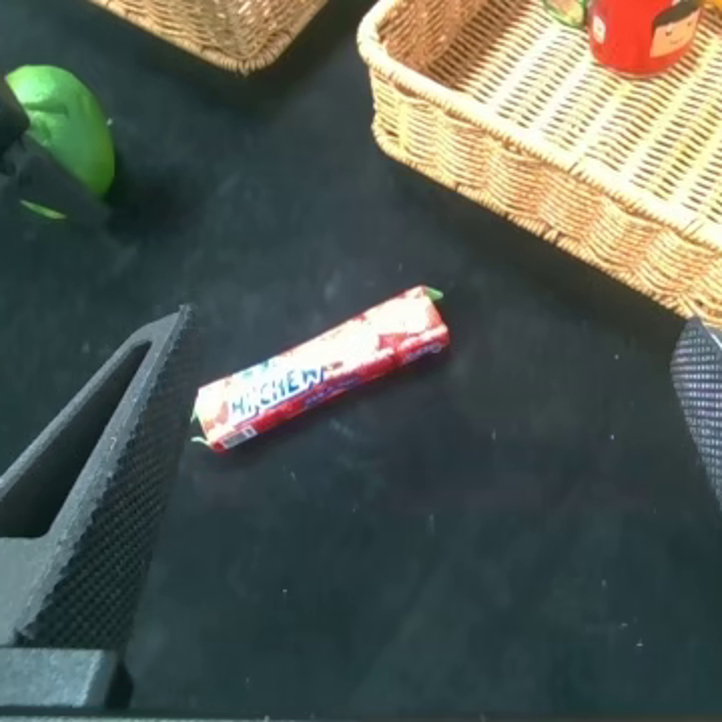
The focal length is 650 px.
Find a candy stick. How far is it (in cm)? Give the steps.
Location: (323, 368)
Opposite edges: (306, 342), (332, 398)
Span in the image = sqrt((332 - 306)**2 + (398 - 342)**2) = 62 px
Actual span ~ 3.0 cm
Distance from the camera = focal length * actual span / span in the image = 650 * 3.0 / 62 = 31.5 cm
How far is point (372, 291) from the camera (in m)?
0.347
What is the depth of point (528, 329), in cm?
33.2
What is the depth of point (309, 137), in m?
0.387
